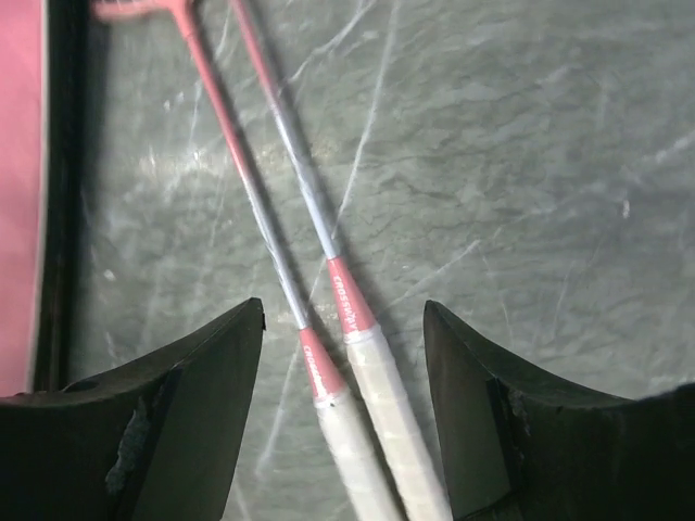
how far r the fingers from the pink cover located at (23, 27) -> 27.5 cm.
